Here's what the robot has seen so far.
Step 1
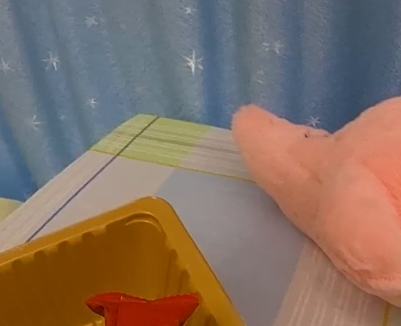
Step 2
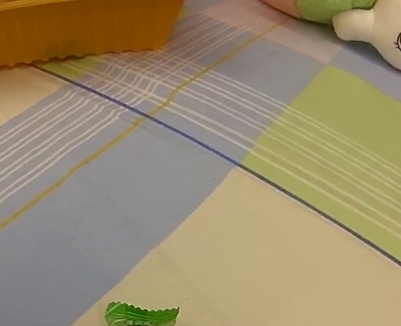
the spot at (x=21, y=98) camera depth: 0.282 m
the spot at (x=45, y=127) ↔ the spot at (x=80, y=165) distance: 0.047 m
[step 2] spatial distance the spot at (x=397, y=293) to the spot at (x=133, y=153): 0.171 m
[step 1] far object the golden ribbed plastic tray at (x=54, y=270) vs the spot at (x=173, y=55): the spot at (x=173, y=55)
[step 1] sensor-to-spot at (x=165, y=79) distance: 0.535 m
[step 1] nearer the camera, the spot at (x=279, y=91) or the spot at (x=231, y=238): the spot at (x=231, y=238)
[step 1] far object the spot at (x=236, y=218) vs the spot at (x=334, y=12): the spot at (x=334, y=12)
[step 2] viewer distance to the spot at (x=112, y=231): 0.202 m
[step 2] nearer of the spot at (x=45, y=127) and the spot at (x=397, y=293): the spot at (x=397, y=293)
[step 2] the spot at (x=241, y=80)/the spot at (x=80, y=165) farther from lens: the spot at (x=241, y=80)
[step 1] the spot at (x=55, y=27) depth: 0.573 m
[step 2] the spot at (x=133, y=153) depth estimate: 0.245 m
